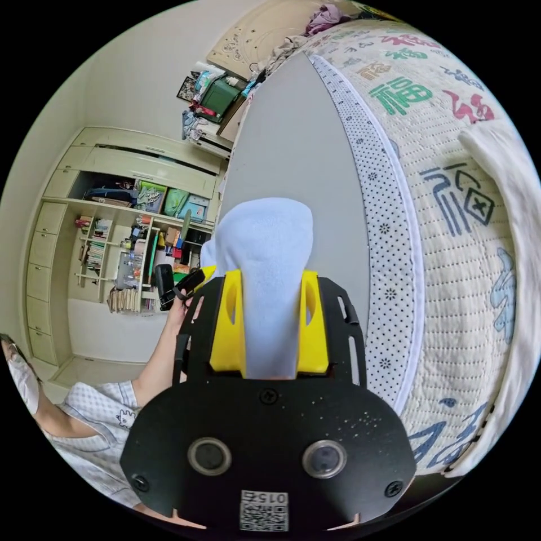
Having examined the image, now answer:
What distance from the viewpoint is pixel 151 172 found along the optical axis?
1.787m

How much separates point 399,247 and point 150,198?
9.533 ft

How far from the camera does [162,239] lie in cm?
225.9

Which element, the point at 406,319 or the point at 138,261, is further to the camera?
the point at 138,261

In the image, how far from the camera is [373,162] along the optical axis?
13.2cm

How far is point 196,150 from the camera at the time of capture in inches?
84.57

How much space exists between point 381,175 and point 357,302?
14.4cm

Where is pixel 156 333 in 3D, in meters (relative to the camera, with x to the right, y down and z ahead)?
(-1.964, 1.005, 2.200)

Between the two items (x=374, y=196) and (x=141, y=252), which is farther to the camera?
(x=141, y=252)

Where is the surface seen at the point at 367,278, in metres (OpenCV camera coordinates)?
(0.098, 0.003, 0.141)

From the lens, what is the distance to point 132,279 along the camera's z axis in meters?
1.853

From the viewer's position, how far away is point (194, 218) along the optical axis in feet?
7.847

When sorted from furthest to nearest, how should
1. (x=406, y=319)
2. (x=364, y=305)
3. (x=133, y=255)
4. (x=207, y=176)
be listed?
(x=207, y=176)
(x=133, y=255)
(x=364, y=305)
(x=406, y=319)

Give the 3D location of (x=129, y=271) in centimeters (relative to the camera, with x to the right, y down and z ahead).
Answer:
(-213.6, -5.6, 182.8)

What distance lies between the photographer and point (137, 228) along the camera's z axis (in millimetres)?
1955

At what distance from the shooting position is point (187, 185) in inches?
86.76

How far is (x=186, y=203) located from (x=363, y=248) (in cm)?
286.0

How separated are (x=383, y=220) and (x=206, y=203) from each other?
2.947m

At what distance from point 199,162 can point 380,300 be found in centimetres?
322.4

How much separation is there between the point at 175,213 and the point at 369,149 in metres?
2.789

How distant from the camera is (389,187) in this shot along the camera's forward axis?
124mm

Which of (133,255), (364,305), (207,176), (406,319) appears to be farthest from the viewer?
(207,176)
